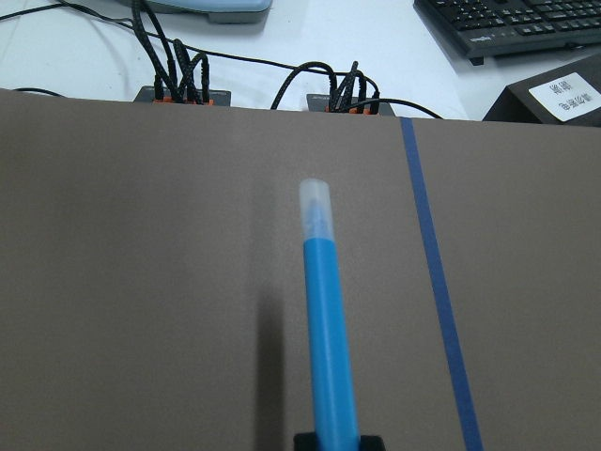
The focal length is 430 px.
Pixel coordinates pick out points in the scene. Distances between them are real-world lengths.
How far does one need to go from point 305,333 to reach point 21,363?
154 mm

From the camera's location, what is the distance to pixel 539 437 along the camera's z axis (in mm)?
244

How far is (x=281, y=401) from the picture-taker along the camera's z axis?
0.774 feet

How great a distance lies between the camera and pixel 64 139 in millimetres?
303

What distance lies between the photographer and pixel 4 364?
0.745ft

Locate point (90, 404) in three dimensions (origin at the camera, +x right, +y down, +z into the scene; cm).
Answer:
(-10.9, 9.3, 22.3)

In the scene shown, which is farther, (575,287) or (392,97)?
(392,97)

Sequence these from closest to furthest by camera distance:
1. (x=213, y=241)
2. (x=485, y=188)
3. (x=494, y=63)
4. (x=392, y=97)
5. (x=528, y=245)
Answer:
(x=213, y=241), (x=528, y=245), (x=485, y=188), (x=392, y=97), (x=494, y=63)

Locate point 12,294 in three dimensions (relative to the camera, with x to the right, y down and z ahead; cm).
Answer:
(-16.4, 4.0, 24.6)

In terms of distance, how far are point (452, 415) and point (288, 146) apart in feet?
0.687

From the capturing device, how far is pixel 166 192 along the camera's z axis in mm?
293

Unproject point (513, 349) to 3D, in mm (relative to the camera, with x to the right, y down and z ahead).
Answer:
(132, 79, 269)

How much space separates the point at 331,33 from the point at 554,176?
13.67 inches

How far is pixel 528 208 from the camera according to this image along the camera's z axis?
32.9 cm

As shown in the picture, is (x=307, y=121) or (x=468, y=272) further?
(x=307, y=121)

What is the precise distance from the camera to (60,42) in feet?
1.628

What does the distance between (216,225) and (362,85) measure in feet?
0.785

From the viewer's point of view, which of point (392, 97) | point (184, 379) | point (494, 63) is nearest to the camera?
point (184, 379)

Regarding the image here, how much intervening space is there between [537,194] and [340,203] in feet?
0.523

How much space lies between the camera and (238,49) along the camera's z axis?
53.0 centimetres

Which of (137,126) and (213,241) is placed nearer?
(213,241)

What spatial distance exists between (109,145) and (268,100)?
0.226 metres

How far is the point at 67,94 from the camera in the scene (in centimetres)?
45.9
